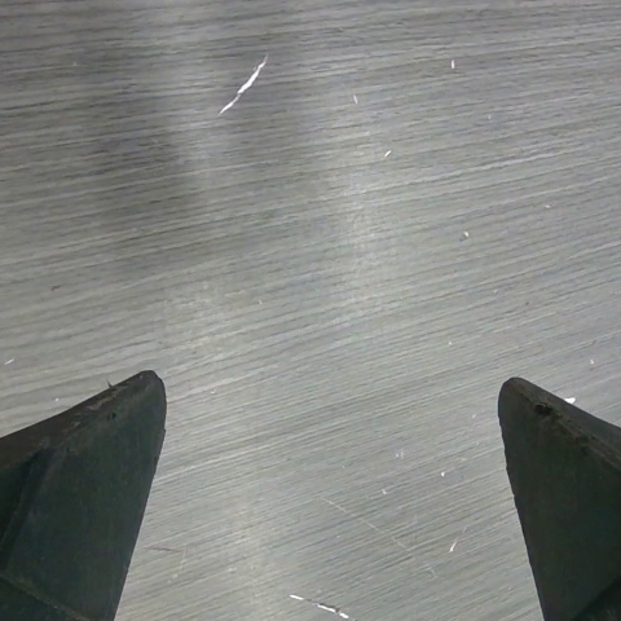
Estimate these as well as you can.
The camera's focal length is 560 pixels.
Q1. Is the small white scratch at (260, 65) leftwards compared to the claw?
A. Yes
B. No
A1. A. Yes

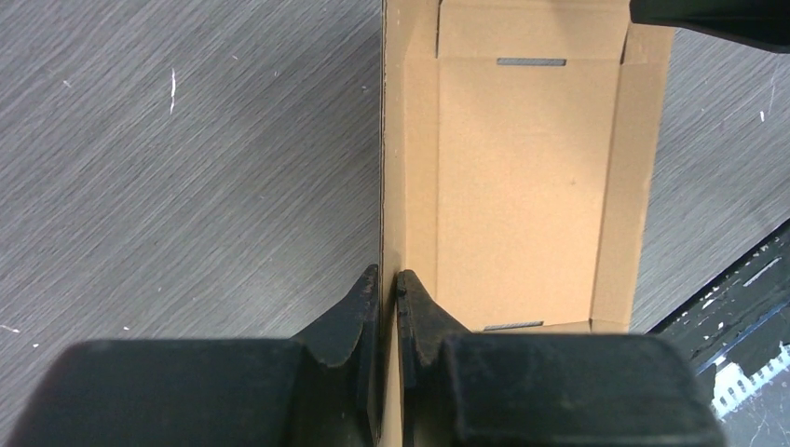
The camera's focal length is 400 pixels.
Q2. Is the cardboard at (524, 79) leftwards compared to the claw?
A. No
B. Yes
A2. A. No

